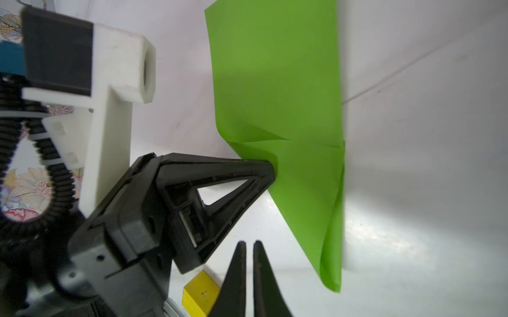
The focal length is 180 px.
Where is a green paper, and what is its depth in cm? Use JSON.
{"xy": [274, 45], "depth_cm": 12.1}
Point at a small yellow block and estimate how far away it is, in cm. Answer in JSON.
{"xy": [202, 289], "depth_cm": 20.7}
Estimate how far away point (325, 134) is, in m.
0.113
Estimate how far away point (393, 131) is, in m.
0.094
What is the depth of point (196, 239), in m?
0.115
